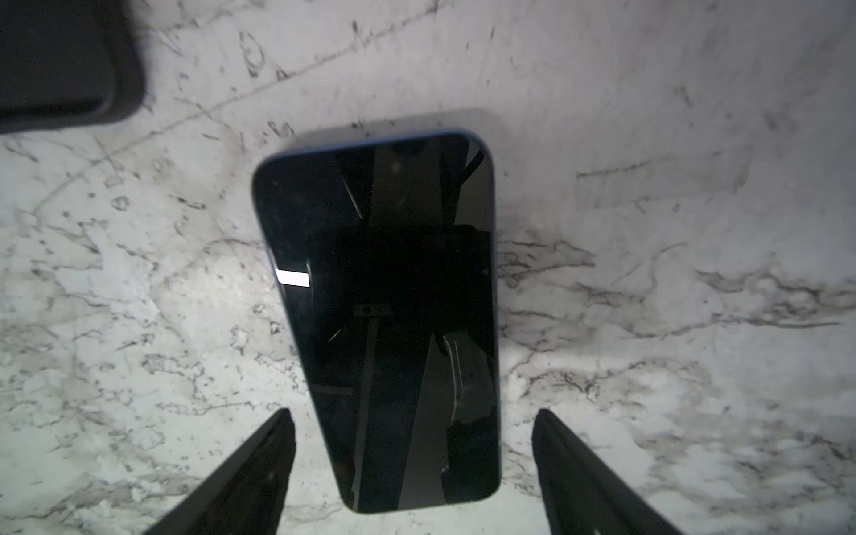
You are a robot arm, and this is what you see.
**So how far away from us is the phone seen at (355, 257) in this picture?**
around 9.3 centimetres

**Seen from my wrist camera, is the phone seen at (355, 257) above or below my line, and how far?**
up by 4.6 centimetres

